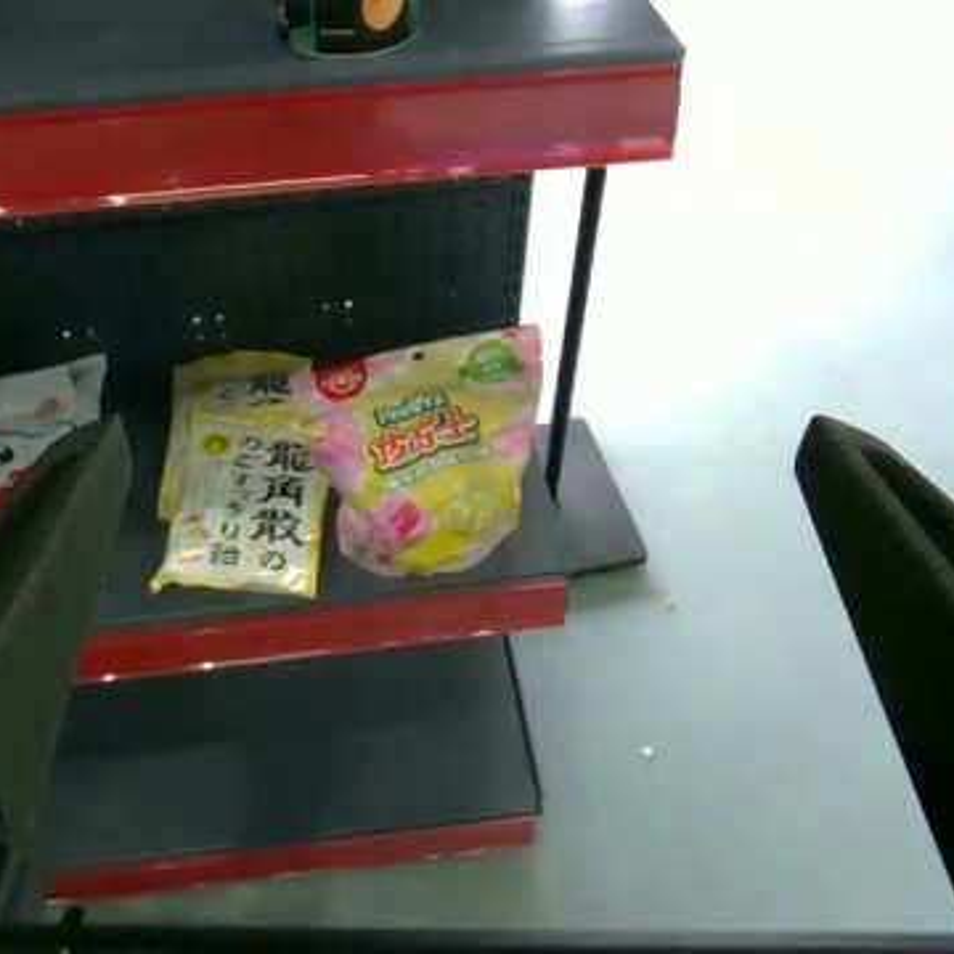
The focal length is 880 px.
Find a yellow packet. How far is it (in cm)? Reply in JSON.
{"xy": [422, 412], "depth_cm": 60.6}
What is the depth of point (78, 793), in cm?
99.7
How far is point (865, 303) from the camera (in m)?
1.84
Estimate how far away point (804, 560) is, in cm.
144.6
